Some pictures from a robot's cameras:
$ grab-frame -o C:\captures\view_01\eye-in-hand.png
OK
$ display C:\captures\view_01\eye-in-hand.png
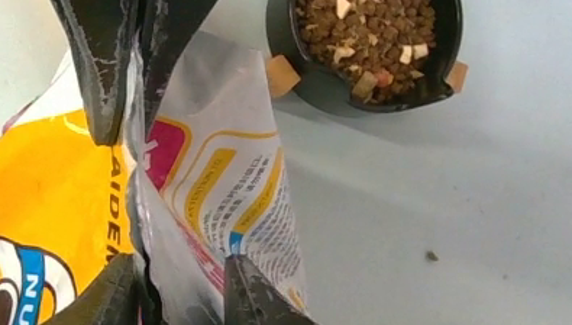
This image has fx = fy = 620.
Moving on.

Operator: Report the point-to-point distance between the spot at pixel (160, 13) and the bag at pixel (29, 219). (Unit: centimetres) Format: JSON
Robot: {"value_cm": 10.3}
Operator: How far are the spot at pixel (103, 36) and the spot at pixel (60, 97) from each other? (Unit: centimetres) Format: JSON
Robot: {"value_cm": 6.2}
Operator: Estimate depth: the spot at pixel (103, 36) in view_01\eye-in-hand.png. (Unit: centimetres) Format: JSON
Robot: {"value_cm": 12.2}
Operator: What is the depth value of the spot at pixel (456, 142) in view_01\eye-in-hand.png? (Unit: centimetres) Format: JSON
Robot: {"value_cm": 51.2}
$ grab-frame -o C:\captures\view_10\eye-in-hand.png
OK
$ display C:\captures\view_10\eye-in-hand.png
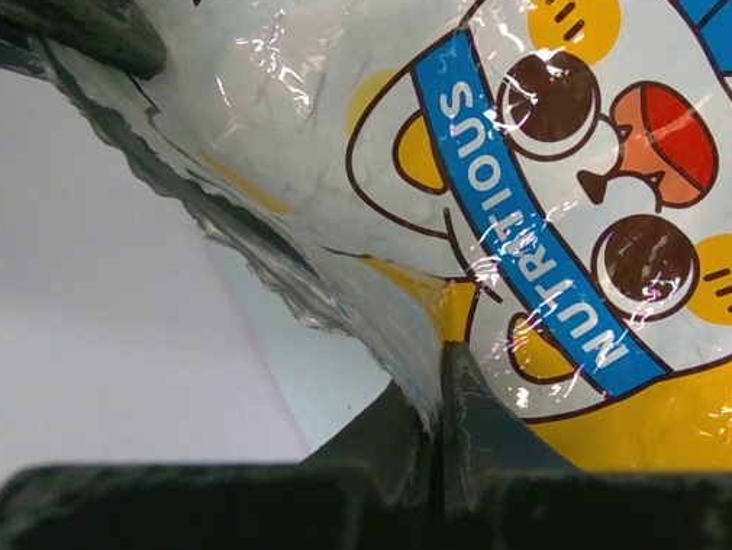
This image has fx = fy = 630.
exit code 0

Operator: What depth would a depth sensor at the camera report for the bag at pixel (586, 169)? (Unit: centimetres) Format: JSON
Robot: {"value_cm": 15.7}
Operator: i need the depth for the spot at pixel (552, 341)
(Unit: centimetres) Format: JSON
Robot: {"value_cm": 15.3}
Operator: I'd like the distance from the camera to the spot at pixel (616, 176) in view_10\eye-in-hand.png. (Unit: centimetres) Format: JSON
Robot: {"value_cm": 15.6}
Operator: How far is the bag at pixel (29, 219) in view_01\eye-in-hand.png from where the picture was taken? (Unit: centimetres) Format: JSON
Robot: {"value_cm": 19.2}
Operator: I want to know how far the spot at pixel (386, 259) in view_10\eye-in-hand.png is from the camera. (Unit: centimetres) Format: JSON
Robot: {"value_cm": 15.9}
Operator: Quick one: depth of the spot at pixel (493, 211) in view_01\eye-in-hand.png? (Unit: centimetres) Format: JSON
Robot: {"value_cm": 52.5}
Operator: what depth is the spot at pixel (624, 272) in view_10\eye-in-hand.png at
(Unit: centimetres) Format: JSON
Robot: {"value_cm": 15.2}
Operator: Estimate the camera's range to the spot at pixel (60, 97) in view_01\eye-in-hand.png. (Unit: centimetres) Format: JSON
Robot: {"value_cm": 17.7}
